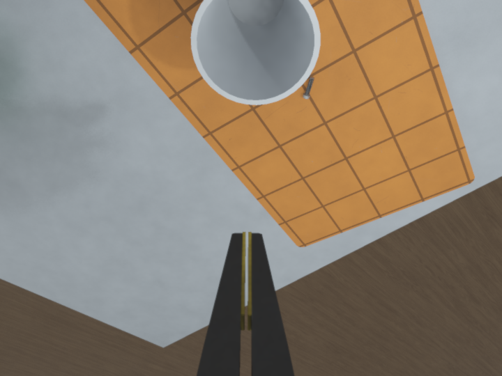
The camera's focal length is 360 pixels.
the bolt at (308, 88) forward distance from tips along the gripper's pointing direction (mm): 198
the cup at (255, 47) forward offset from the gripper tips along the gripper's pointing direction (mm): 162
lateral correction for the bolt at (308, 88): right
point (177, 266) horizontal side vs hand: left
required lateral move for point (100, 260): left
